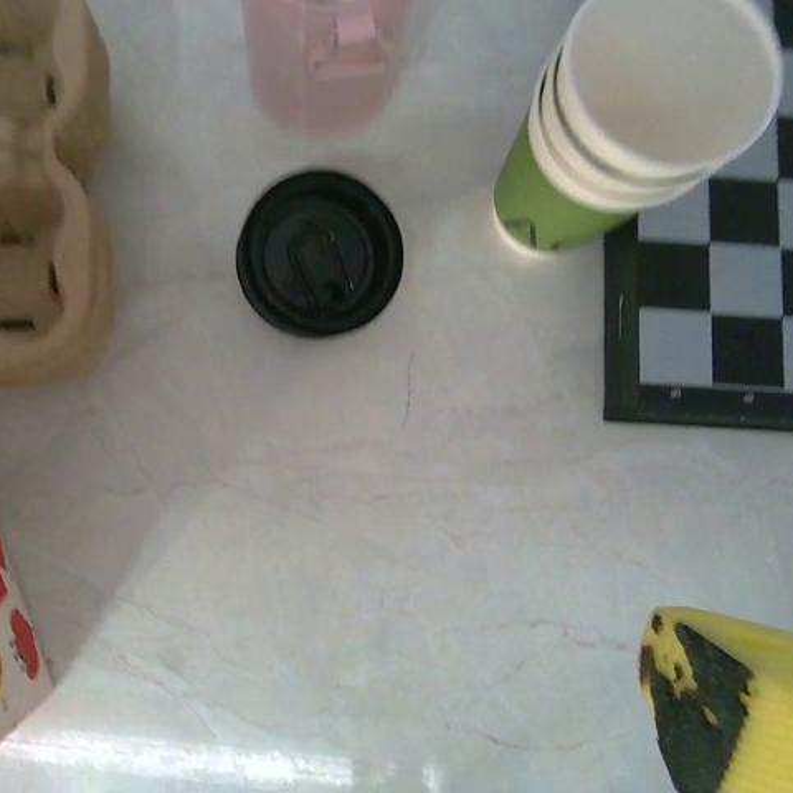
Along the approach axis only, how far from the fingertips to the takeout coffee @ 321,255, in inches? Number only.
11.7
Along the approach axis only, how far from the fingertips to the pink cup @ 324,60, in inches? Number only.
12.0
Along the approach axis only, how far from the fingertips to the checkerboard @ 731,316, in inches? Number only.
10.7
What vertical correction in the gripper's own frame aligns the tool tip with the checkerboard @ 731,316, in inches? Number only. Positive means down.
1.7
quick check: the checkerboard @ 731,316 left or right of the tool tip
right
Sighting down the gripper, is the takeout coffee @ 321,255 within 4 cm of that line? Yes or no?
yes
